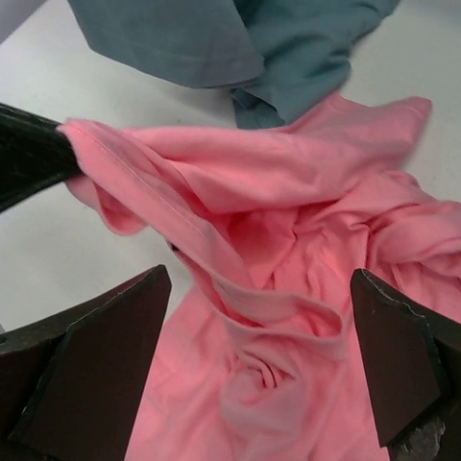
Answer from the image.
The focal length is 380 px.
(1) what sideways move puts the gripper in line with the pink cloth at (234, 335)? Answer in a sentence.
Solution: To line the gripper up with the pink cloth at (234, 335), it needs to move 0.8 inches to the left.
(2) Forward distance along the gripper's pointing direction, fingertips to the pink cloth at (234, 335)? Answer in a sentence.
Solution: The axial distance from the jaws to the pink cloth at (234, 335) is 0.9 inches.
